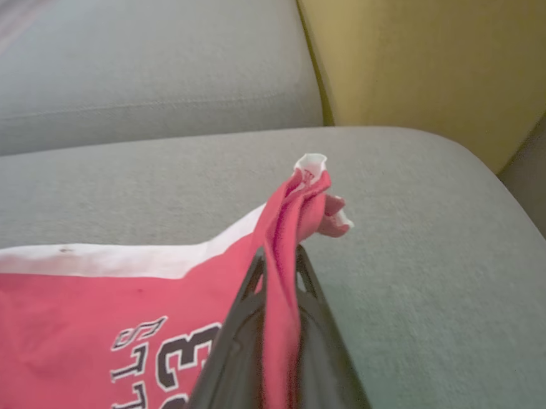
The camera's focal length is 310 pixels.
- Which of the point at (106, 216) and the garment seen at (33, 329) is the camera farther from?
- The point at (106, 216)
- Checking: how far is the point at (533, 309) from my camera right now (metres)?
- Approximately 0.201 metres
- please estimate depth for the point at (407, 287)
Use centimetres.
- Approximately 20.6 centimetres
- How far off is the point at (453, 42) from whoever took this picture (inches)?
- Approximately 14.1 inches
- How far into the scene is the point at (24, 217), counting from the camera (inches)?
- Approximately 9.8 inches
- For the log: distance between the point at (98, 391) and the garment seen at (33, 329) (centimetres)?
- Approximately 6.0 centimetres
